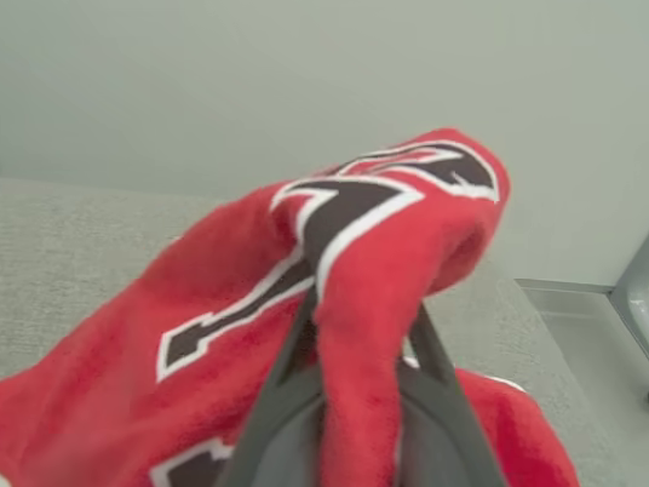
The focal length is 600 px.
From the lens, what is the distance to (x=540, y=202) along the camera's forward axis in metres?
0.830

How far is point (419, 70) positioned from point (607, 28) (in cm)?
22.2

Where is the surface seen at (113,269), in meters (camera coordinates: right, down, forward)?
(-0.113, 0.014, 0.328)

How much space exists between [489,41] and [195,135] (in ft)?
1.167

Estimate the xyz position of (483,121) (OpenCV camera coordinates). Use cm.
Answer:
(19.9, -15.0, 73.8)

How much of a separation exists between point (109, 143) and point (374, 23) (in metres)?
0.334

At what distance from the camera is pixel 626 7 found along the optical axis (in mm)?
669

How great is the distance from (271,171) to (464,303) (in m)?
0.420

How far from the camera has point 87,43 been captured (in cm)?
63.3

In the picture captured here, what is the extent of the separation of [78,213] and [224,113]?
35.6 centimetres

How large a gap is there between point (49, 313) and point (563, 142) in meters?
0.675

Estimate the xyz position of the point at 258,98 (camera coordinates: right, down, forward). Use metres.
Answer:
(-0.073, -0.166, 0.692)

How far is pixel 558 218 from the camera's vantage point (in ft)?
2.793

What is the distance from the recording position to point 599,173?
807 millimetres

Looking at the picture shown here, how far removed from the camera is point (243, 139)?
722 millimetres

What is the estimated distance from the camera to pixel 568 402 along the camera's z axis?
1.056 feet

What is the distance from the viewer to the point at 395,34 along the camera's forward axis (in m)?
0.663

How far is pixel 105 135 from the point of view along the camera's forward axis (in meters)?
0.701
